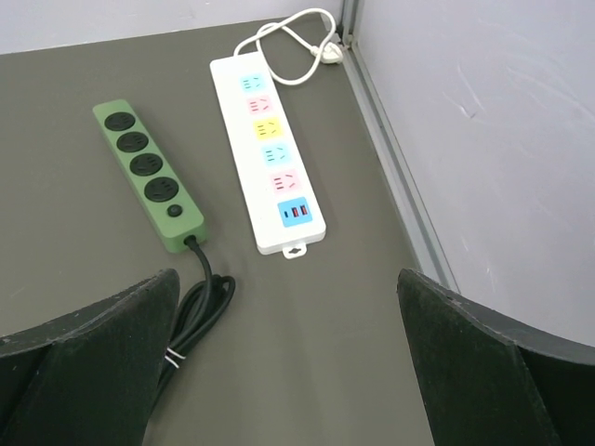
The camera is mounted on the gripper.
Question: Which way, right or left, is the wrong direction to pan the camera to centre the green socket strip seen at (177, 218)? Format: JSON
Answer: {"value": "right"}

Question: Suppose the robot picks up the white power strip seen at (285, 216), then the green socket strip seen at (177, 218). Which way does its hand move between the picks, right or left? Format: JSON
Answer: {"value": "left"}

